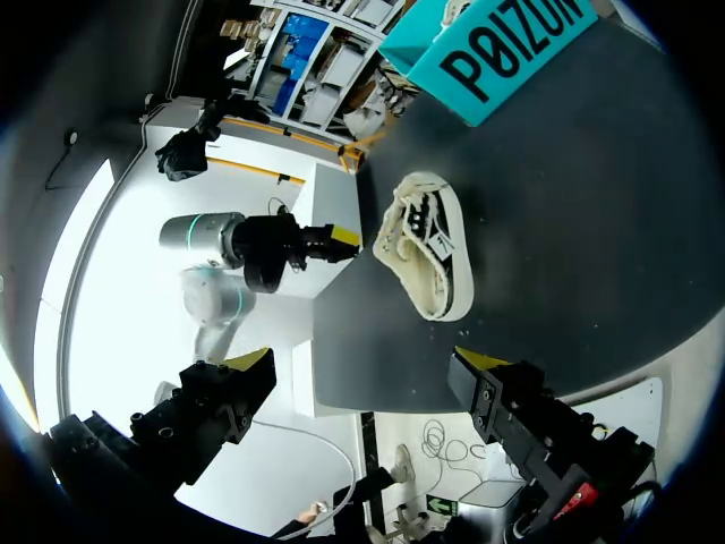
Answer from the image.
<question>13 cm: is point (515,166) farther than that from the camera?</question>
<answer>yes</answer>
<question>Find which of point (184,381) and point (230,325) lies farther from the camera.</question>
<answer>point (230,325)</answer>
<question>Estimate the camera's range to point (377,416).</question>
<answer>approx. 158.8 cm</answer>
